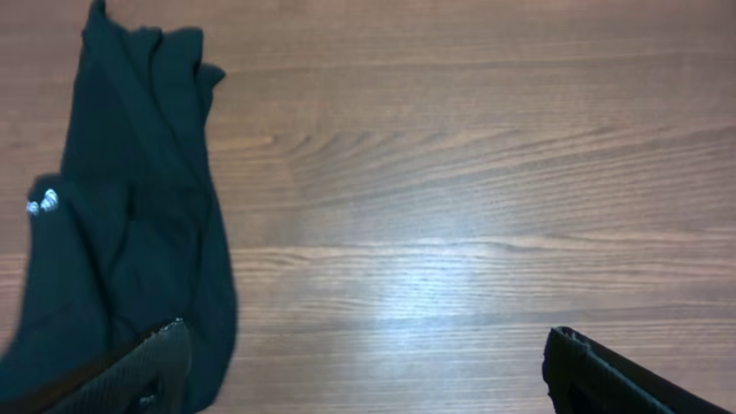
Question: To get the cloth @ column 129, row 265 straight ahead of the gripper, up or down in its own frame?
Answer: Down

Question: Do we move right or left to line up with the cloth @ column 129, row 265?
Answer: Left

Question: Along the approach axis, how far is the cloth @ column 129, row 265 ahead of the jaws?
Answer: 8.0 inches

